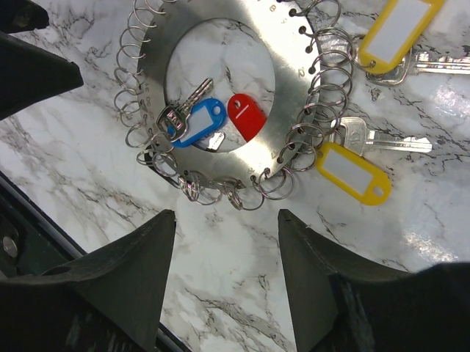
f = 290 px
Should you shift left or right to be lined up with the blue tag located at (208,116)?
Left.
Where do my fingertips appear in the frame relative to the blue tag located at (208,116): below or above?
Below.
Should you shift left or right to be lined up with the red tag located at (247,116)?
Right.
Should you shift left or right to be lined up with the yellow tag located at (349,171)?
Right.
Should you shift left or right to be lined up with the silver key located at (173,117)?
Left.
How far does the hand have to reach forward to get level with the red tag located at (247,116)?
0.071 meters.
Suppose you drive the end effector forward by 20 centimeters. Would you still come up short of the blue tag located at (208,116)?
No.
